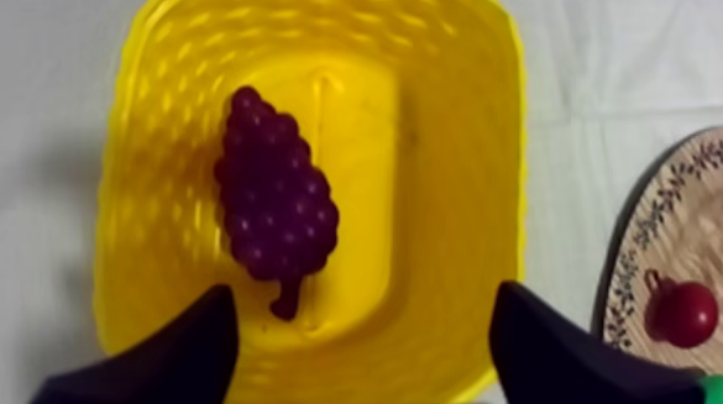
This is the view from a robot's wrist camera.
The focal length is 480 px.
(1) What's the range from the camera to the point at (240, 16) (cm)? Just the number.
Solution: 25.5
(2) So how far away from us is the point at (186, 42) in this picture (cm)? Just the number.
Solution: 24.6
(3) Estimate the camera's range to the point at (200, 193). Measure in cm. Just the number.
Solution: 28.9
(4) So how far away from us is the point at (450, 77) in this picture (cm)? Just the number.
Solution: 26.7
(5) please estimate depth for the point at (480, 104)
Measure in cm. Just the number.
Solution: 23.8
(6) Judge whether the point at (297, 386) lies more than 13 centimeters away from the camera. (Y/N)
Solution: Y
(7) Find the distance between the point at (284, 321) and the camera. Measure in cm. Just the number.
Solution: 29.9
